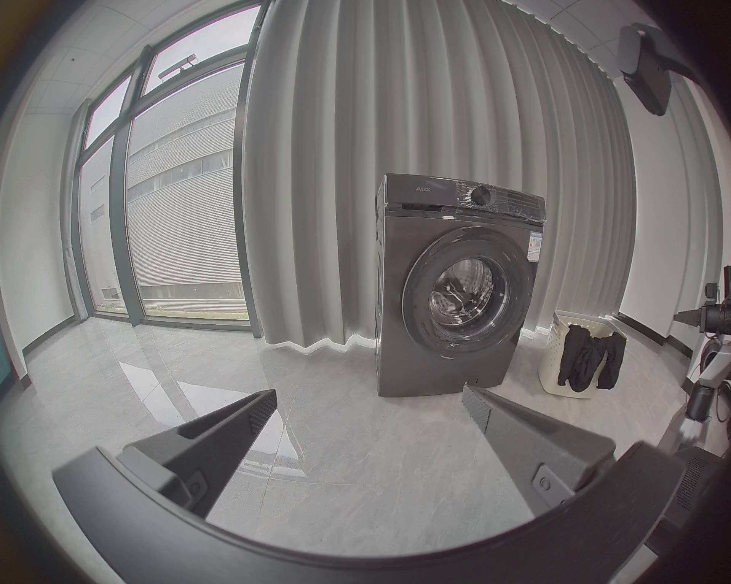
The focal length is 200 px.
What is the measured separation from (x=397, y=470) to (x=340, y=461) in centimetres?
18.5

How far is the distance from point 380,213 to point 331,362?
788mm

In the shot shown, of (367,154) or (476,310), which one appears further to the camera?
(367,154)

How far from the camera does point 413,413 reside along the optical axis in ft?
2.316

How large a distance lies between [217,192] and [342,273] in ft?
3.402

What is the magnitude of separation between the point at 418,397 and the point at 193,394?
3.510 ft

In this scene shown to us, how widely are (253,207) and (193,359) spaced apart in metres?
0.980

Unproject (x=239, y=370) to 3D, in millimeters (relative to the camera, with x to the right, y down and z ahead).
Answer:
(-670, 423, 910)

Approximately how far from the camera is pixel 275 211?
91.2cm

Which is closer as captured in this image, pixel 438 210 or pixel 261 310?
pixel 438 210

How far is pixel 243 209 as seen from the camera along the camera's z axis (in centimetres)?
92.7

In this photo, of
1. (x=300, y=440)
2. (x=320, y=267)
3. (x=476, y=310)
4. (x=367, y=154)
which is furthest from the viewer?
(x=320, y=267)

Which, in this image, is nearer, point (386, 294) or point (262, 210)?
point (386, 294)

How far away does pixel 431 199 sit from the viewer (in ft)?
1.708

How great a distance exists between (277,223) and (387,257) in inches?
26.10

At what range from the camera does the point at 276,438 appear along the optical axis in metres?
0.581

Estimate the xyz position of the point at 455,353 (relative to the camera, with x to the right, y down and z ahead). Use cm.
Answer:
(34.8, 23.6, 69.7)

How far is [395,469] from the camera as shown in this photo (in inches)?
19.23

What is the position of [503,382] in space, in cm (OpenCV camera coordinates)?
(69.1, 45.3, 81.0)

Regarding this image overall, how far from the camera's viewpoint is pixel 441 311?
71.8 centimetres

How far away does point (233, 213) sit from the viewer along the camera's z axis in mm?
1095

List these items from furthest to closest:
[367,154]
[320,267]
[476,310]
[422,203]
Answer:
1. [320,267]
2. [367,154]
3. [476,310]
4. [422,203]

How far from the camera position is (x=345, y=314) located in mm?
1093
